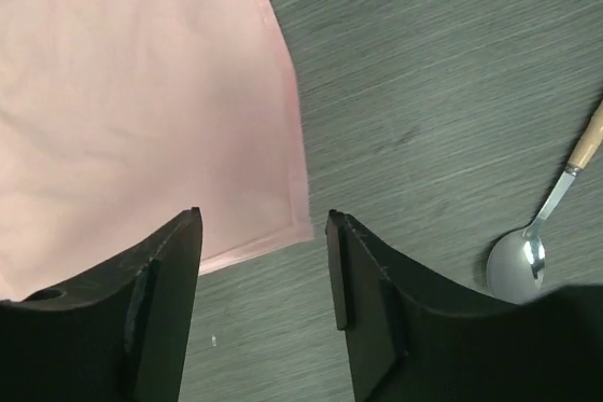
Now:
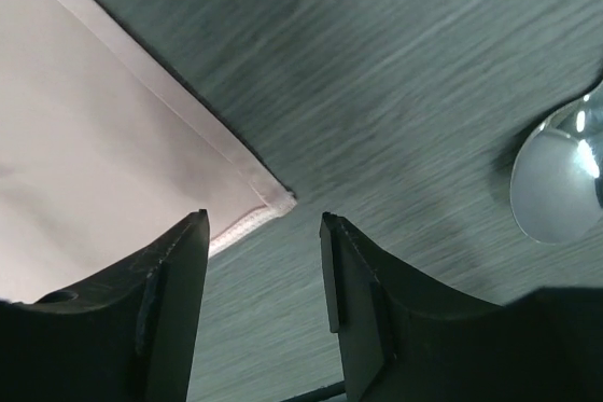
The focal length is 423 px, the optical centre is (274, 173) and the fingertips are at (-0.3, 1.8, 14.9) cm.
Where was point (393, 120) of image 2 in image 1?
[433, 212]
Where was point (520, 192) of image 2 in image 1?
[493, 275]
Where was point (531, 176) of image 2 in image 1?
[498, 263]
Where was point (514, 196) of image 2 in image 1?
[489, 277]
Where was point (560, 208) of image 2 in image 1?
[516, 287]
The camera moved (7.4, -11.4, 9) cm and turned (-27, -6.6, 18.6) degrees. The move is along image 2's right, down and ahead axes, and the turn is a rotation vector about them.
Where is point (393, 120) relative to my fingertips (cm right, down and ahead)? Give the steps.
In image 1: (433, 212)
Lens distortion: small
With the camera's turn undone = (433, 212) rotated by (27, 6.6, -18.6) degrees = (481, -70)
Disparity in y = -70 - 120 = -190 px
Pixels from centre = -70 - 173 = -243 px
Depth = (focal length * move down - pixels from centre * move ahead) / disparity = (423 * (-11.4) - (-243) * 9) / (-190) = (-4822.2 - (-2187)) / (-190) = -2635.2 / (-190) = 13.9 cm
Right of the camera = (x - centre x) * depth / focal length = (393 - 274) * 13.9 / 423 = 3.9 cm
Down from the camera = (y - centre y) * depth / focal length = (120 - 173) * 13.9 / 423 = -1.7 cm
Offset = (right, down, depth) - fingertips = (3.9, -1.7, 13.9) - (-0.3, 1.8, 14.9) = (4.2, -3.5, -1.0) cm
Between the fingers? no
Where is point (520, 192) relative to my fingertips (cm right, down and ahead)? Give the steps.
In image 1: (493, 275)
Lens distortion: small
With the camera's turn undone = (493, 275) rotated by (27, 6.6, -18.6) degrees = (559, -19)
Disparity in y = -19 - 192 = -211 px
Pixels from centre = -19 - 173 = -192 px
Depth = (focal length * move down - pixels from centre * move ahead) / disparity = (423 * (-11.4) - (-192) * 9) / (-211) = (-4822.2 - (-1728)) / (-211) = -3094.2 / (-211) = 14.7 cm
Right of the camera = (x - centre x) * depth / focal length = (520 - 274) * 14.7 / 423 = 8.5 cm
Down from the camera = (y - centre y) * depth / focal length = (192 - 173) * 14.7 / 423 = 0.7 cm
Offset = (right, down, depth) - fingertips = (8.5, 0.7, 14.7) - (-0.3, 1.8, 14.9) = (8.8, -1.1, -0.2) cm
Between the fingers? no
